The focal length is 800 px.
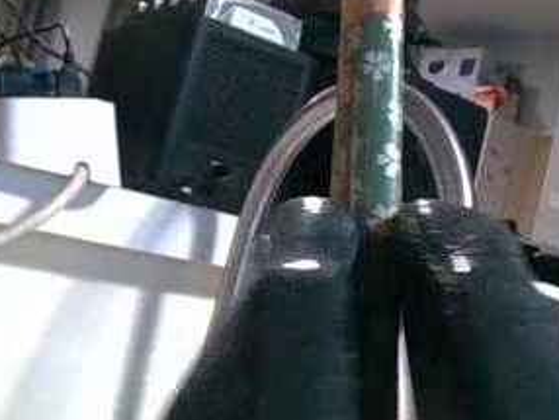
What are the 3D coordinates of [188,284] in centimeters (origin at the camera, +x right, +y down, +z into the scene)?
(-6.5, 5.4, 57.4)

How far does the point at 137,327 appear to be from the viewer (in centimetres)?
55.8

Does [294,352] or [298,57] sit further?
[298,57]

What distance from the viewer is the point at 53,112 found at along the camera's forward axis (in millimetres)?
452

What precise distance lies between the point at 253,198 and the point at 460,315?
43.5 cm

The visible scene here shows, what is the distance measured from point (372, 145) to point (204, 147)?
540 millimetres

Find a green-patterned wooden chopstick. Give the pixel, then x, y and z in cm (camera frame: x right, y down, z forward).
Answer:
[368,102], at (1.3, -1.5, 11.2)

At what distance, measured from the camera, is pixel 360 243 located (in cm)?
10.1

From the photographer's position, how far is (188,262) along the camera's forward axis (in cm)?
57.2

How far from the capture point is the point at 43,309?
1.706ft

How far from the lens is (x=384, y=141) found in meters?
0.110

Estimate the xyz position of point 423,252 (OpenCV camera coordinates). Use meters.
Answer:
(0.015, 0.005, 0.084)

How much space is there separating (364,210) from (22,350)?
1.499 feet

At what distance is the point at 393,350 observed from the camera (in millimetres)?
91

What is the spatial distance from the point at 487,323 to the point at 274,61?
62.0cm

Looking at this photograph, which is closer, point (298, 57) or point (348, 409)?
point (348, 409)

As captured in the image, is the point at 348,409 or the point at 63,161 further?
the point at 63,161

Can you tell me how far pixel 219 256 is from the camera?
54.6 centimetres
